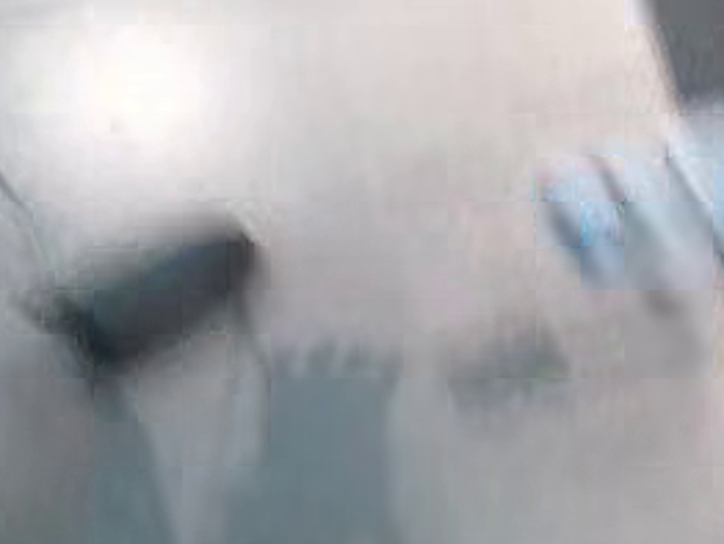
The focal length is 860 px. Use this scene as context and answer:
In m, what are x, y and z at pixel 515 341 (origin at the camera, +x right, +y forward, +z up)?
(0.108, 0.605, -0.048)

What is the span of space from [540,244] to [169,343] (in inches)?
10.26

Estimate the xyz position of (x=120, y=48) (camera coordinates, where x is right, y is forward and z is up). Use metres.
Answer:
(-0.165, 0.612, 0.156)

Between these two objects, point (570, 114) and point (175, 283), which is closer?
point (175, 283)

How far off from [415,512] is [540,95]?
1.018 feet

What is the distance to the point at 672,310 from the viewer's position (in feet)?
2.03

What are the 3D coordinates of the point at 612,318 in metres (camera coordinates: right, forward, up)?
(0.181, 0.614, -0.034)

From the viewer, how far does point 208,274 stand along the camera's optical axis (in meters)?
0.57

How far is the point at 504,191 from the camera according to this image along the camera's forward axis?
61.9 centimetres

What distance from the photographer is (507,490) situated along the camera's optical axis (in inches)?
23.25

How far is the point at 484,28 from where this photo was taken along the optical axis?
63.6cm

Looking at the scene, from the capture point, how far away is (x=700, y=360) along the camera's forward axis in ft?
2.02

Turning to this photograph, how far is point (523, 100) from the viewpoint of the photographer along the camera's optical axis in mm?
631

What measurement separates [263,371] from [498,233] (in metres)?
0.19

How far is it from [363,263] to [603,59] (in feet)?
0.81

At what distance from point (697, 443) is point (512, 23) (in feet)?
1.11

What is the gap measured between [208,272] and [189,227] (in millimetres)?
43

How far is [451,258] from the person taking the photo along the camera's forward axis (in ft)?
2.00

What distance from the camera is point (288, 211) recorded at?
1.982 feet
